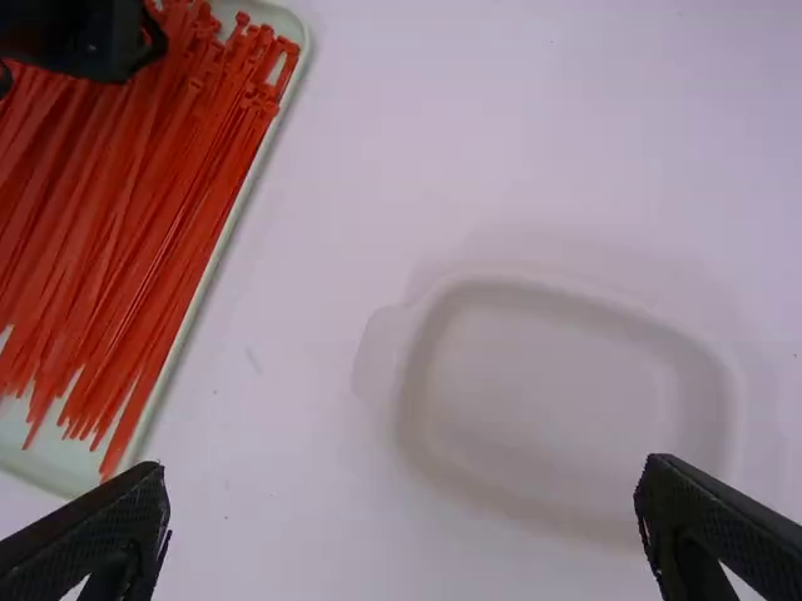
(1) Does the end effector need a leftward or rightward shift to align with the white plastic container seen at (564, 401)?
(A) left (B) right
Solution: B
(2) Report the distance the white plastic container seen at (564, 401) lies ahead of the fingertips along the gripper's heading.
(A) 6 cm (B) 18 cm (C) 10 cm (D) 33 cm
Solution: B
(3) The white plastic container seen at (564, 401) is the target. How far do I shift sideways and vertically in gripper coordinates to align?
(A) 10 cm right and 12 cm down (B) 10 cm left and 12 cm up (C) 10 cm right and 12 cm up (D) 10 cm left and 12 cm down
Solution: A
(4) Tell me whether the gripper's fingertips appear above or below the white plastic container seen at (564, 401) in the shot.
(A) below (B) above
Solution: A
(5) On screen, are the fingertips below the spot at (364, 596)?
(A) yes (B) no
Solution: B
